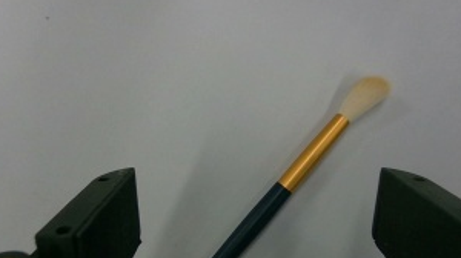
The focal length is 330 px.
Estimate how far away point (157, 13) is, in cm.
14.2
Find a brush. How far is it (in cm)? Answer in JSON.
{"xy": [369, 91], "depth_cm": 13.5}
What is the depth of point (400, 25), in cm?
13.6
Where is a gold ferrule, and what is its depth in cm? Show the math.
Position in the image: (301, 168)
Endpoints: (285, 186), (343, 116)
Span in pixels = sqrt((343 - 285)**2 + (186 - 116)**2) = 91 px
Physical span ~ 3.7 cm
Distance = focal length * physical span / span in pixels = 330 * 3.7 / 91 = 13.4 cm
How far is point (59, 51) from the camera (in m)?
0.143
